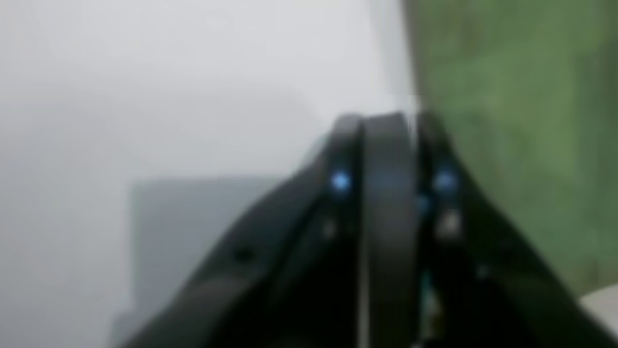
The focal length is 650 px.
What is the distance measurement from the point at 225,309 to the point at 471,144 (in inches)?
2.70

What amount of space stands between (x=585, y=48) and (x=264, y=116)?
0.065 metres

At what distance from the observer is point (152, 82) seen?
136 mm

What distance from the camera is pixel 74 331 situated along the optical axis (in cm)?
14.9

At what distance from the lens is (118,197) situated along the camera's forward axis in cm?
14.2

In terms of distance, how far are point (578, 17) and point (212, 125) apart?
76mm

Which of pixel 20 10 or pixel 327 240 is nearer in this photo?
pixel 327 240

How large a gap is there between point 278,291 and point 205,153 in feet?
0.200

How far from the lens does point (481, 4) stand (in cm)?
12.1

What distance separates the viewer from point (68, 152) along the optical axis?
14.2 cm

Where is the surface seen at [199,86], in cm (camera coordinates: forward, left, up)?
(13.5, 2.2, 1.8)

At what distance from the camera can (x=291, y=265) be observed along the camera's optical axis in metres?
0.086

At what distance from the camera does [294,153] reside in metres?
0.133

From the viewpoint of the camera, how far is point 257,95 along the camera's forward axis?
0.133m

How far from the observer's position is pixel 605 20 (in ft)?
0.395

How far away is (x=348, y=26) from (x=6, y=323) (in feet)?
0.330

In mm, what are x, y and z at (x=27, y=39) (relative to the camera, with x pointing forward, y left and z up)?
(137, 56, 27)

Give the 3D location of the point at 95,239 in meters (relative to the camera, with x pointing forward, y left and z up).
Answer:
(0.144, 0.045, -0.014)

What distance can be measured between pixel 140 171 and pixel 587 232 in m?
0.093
